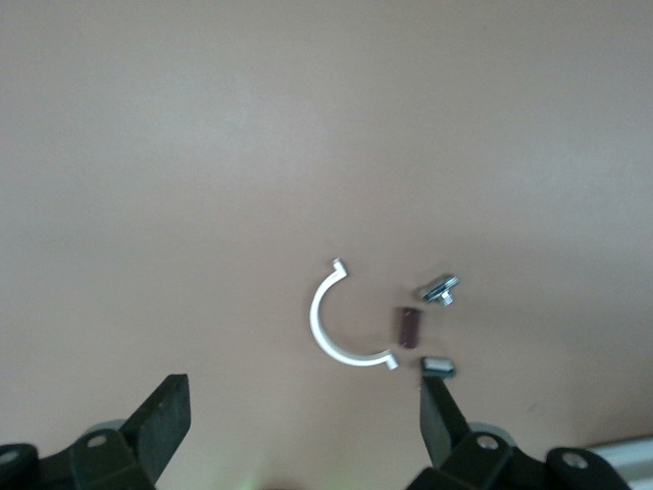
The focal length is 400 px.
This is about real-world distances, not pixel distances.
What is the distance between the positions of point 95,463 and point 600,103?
70.7 cm

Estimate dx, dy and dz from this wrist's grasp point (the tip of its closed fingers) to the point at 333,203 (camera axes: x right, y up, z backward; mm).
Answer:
(16, 134, -458)

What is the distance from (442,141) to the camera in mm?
595

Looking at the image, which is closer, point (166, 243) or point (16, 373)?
point (166, 243)

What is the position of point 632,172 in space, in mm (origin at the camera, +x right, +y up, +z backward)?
(450, 115, -583)

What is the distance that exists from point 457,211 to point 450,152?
0.091 metres

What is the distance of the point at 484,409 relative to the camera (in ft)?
2.173

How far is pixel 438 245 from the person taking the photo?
622 millimetres

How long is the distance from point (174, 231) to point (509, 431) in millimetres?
654

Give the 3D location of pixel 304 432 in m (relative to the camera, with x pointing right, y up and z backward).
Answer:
(-0.044, -0.321, -0.692)

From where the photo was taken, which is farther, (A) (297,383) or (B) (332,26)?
(A) (297,383)

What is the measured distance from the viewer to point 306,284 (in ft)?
2.123

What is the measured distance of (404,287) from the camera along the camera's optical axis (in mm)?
637

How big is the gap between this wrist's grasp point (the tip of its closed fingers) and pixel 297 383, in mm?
542

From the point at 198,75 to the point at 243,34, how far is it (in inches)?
3.61

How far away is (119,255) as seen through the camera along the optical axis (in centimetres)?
66.1

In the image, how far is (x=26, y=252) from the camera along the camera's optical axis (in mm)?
671

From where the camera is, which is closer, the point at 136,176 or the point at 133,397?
the point at 136,176

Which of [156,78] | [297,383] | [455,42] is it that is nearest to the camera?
[455,42]

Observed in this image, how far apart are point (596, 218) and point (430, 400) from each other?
1.973ft

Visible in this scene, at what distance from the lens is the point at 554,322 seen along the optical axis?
629 mm

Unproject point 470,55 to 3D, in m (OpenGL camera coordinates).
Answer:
(0.206, 0.282, -0.572)

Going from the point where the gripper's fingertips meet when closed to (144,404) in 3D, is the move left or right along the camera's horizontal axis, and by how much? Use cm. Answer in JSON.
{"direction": "left", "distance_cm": 5.1}

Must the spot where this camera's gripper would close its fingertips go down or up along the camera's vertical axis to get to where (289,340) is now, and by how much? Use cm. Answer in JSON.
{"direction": "down", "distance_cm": 9.1}

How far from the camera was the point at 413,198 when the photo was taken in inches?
24.11

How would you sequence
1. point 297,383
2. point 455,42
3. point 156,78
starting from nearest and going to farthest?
point 455,42 < point 156,78 < point 297,383

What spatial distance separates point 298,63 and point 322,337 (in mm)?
427
